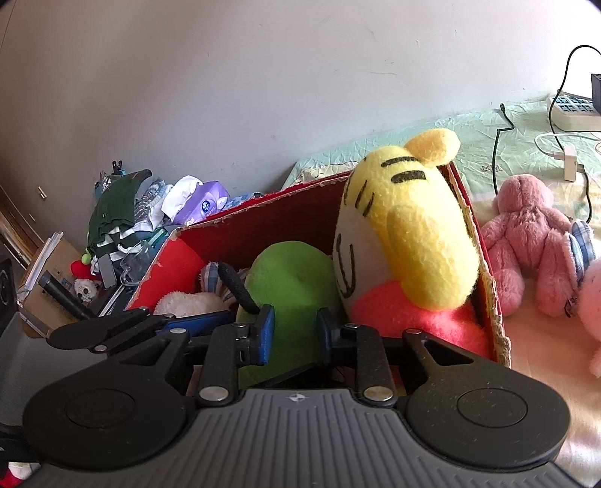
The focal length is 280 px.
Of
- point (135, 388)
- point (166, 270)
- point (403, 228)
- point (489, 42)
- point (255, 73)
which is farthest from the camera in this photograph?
point (255, 73)

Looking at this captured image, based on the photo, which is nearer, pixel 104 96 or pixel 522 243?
pixel 522 243

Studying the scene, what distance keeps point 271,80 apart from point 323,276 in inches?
20.09

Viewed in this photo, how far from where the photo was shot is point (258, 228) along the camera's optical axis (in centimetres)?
26.2

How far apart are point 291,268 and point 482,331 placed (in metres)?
0.107

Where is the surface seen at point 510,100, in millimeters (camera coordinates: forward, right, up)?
(390, 428, 291)

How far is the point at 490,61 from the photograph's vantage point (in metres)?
0.352

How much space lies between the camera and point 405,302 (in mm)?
105

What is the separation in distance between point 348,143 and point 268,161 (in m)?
0.202

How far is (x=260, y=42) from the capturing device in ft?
1.489

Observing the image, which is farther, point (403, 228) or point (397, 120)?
point (397, 120)

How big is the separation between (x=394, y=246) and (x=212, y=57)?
0.604 m

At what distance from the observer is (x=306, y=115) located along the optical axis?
0.554 m

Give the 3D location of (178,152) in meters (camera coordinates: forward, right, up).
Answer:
(0.703, -0.337, 0.253)

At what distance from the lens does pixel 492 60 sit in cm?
34.9

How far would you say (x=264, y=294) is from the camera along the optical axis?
14.7cm

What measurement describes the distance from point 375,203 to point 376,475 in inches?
4.04

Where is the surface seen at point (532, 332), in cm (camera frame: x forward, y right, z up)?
(15.9, 18.8, -7.2)

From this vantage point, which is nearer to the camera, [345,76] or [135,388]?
[135,388]

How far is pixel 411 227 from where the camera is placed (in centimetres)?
9.6

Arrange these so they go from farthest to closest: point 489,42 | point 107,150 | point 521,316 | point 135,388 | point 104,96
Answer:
point 107,150, point 104,96, point 489,42, point 521,316, point 135,388

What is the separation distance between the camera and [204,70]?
0.517 m

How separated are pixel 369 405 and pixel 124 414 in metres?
0.053
